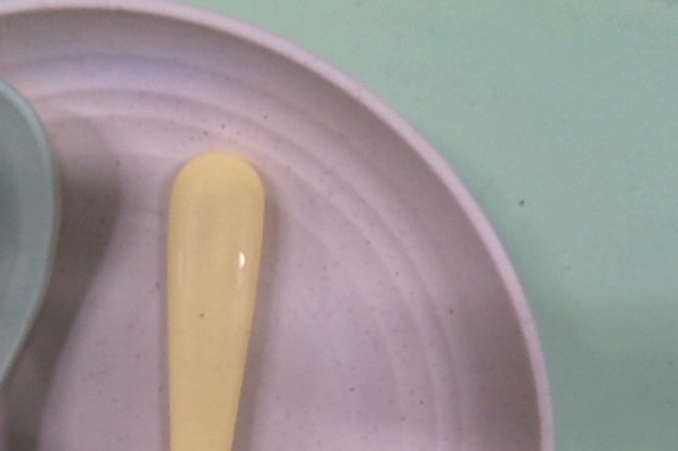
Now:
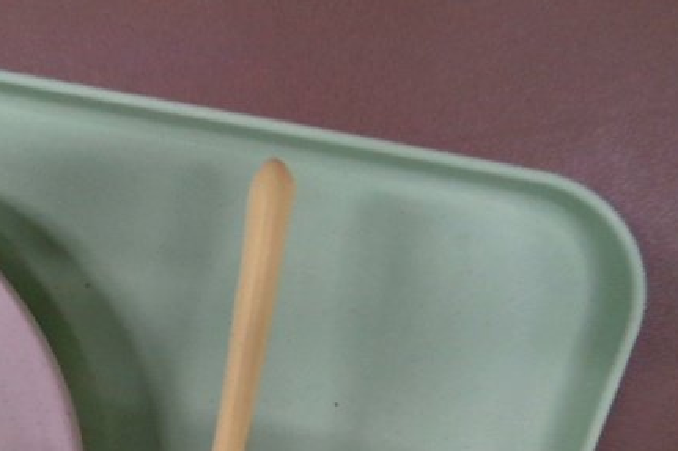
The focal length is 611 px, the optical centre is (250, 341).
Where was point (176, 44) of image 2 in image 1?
out of view
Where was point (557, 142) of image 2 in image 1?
out of view
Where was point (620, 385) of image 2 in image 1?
out of view
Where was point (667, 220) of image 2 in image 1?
out of view
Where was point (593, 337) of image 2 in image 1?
out of view
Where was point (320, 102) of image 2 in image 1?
out of view
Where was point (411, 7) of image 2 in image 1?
out of view
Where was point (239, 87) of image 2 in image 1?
out of view
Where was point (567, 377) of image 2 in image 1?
out of view
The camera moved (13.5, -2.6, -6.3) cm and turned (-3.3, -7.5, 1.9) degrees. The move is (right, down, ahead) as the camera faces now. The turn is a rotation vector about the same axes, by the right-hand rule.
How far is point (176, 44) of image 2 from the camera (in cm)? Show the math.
Same point in image 1: out of view, so can't triangulate
Depth ≈ 17.7 cm
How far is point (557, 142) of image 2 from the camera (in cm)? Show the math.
Same point in image 1: out of view, so can't triangulate
Depth ≈ 16.4 cm
